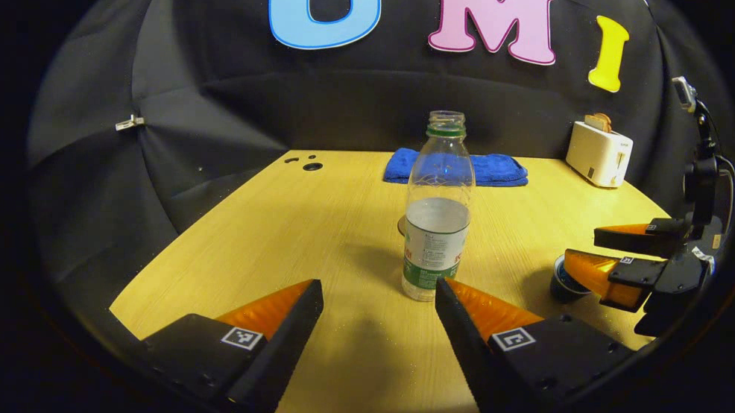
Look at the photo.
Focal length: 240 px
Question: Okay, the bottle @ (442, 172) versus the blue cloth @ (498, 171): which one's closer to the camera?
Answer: bottle

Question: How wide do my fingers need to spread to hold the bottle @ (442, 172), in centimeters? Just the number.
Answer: 5.0

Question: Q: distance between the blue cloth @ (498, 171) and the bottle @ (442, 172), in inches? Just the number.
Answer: 15.2

